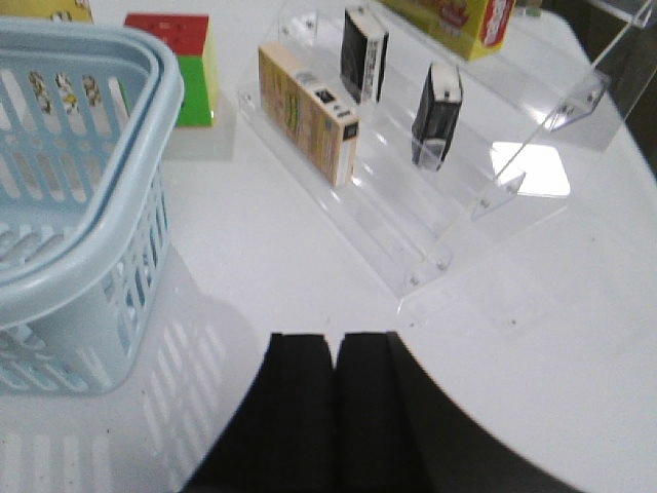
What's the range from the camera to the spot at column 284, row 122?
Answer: 546 mm
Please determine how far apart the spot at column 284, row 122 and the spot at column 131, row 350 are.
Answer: 289 mm
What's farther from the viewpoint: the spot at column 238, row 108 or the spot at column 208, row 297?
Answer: the spot at column 238, row 108
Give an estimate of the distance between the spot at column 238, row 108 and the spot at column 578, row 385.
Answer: 448 mm
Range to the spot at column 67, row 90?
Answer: 375 mm
